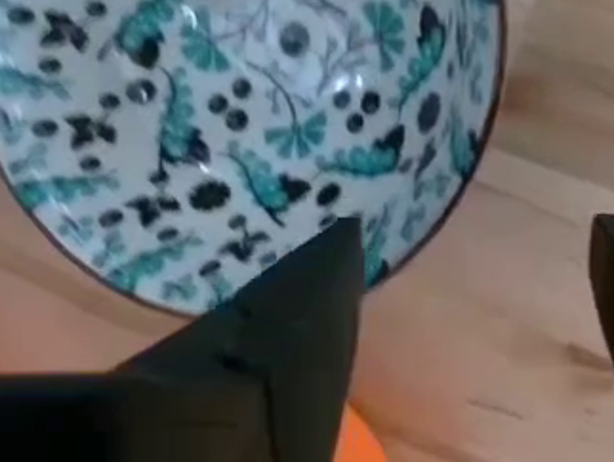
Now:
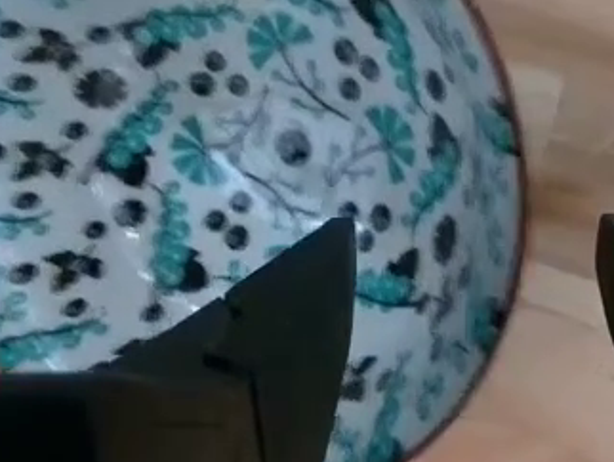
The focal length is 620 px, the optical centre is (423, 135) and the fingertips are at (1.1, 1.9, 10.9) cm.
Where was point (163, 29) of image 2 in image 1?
out of view
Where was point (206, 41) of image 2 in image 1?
out of view
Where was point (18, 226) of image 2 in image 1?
[42, 87]
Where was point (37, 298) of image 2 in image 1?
[57, 152]
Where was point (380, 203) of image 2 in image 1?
[370, 90]
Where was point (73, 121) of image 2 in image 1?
out of view
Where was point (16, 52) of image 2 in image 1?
out of view
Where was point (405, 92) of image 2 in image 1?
out of view
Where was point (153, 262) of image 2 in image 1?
[160, 136]
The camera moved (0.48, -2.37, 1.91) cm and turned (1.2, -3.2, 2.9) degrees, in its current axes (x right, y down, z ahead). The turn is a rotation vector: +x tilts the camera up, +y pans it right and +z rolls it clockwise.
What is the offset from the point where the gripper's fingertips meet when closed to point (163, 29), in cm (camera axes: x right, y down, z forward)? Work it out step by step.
Same point in image 1: out of view, so can't triangulate
Estimated depth ≈ 14.3 cm
Right of the camera = (x - centre x) × depth / focal length = (163 - 423) × 14.3 / 620 = -6.0 cm
Down from the camera = (y - centre y) × depth / focal length = (29 - 135) × 14.3 / 620 = -2.4 cm
From the fingertips = (right, down, depth) - fingertips = (-6.0, -2.4, 14.3) - (1.1, 1.9, 10.9) = (-7.1, -4.3, 3.4) cm
Between the fingers? no
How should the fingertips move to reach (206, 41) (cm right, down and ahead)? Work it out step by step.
Same point in image 1: out of view, so can't triangulate
Estimated depth ≈ 14.6 cm
Right of the camera = (x - centre x) × depth / focal length = (206 - 423) × 14.6 / 620 = -5.1 cm
Down from the camera = (y - centre y) × depth / focal length = (41 - 135) × 14.6 / 620 = -2.2 cm
From the fingertips = (right, down, depth) - fingertips = (-5.1, -2.2, 14.6) - (1.1, 1.9, 10.9) = (-6.2, -4.1, 3.7) cm
Between the fingers? no
